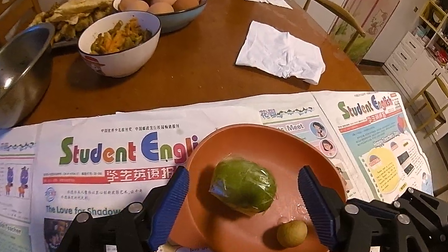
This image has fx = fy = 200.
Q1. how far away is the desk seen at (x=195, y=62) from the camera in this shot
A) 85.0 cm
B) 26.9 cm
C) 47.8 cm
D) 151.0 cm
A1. B

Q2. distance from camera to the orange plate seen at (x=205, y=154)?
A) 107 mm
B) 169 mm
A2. B

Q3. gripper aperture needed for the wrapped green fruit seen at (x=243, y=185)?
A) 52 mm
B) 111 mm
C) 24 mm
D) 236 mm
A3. A

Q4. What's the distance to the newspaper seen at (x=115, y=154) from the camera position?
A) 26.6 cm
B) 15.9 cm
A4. B

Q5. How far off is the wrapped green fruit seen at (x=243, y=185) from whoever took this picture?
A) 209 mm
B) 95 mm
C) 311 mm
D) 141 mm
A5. D

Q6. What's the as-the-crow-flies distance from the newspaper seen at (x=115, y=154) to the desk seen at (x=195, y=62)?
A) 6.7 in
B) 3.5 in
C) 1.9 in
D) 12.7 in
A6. A

